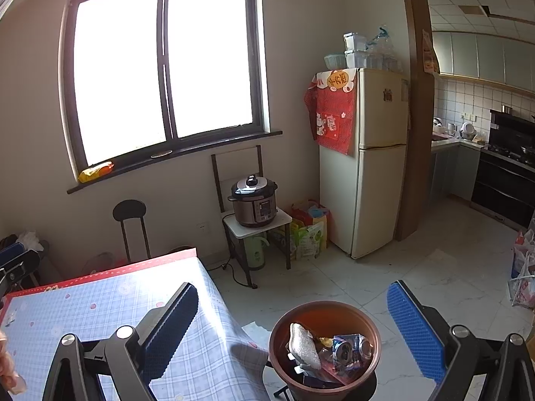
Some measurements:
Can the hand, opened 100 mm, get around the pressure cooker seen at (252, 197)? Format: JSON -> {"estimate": false}
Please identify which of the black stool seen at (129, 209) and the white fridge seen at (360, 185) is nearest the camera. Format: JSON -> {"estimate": "black stool"}
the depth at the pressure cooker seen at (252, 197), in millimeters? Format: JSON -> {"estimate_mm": 1347}
